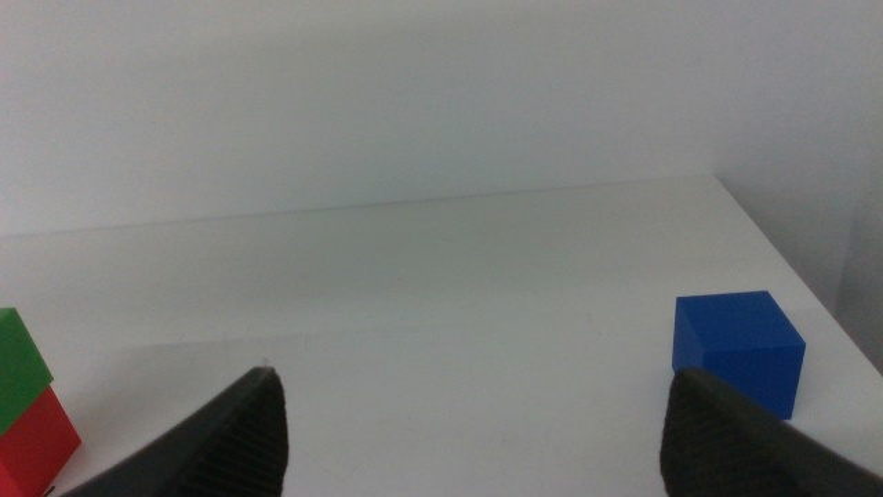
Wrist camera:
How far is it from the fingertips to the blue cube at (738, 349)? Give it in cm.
23.4 cm
